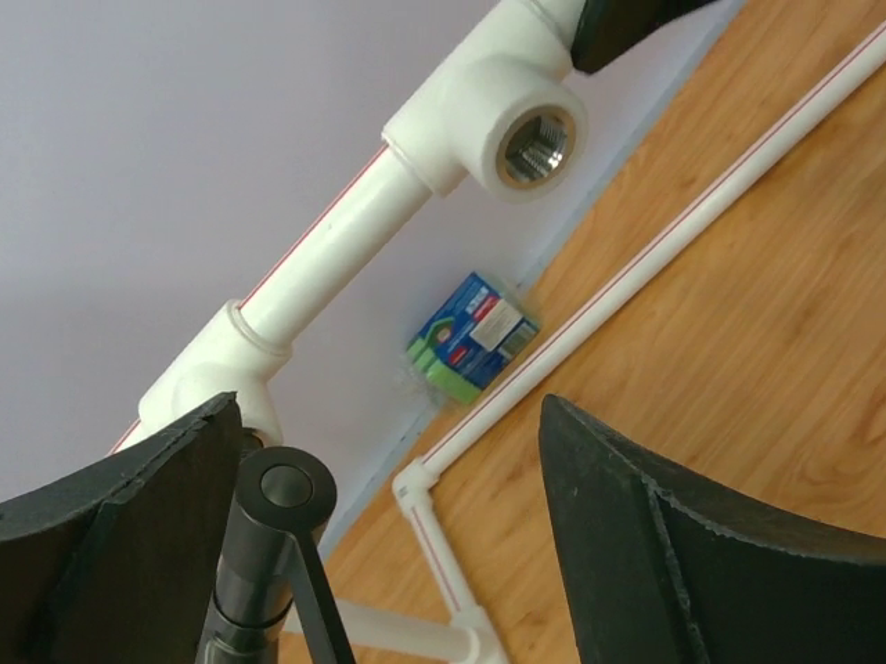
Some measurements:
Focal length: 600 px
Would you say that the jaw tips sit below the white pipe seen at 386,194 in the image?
yes
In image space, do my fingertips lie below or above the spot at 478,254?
below
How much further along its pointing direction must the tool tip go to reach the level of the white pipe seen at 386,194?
9.0 centimeters
